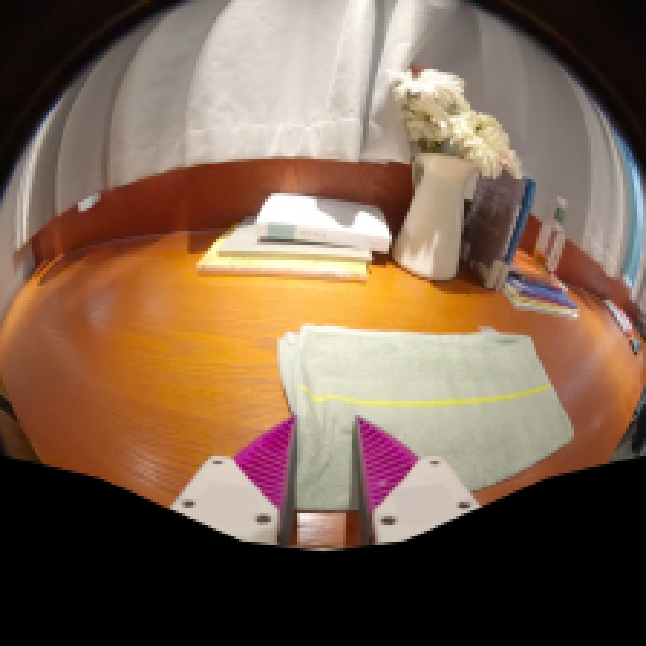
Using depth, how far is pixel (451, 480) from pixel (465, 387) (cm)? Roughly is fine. about 19 centimetres
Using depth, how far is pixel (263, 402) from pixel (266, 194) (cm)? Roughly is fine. about 45 centimetres
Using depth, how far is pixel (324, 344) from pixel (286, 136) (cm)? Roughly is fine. about 40 centimetres
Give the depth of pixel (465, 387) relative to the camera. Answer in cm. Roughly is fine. about 23 centimetres
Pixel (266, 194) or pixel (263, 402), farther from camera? pixel (266, 194)
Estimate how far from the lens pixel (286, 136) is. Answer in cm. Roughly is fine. about 38 centimetres
